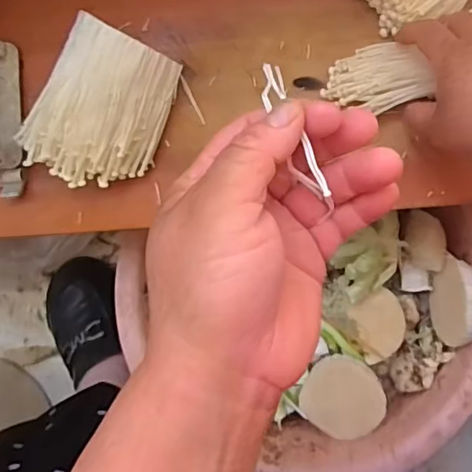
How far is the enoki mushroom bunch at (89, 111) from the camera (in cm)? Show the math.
Opposite edges: (140, 41), (67, 186)
Physical size ≈ 12.9 cm
Size in pixels = √((140 − 67)² + (186 − 41)²) = 162 px
Focal length ≈ 550 px
Depth = focal length × physical size ÷ size in pixels = 550 × 12.9 ÷ 162 = 43.8 cm
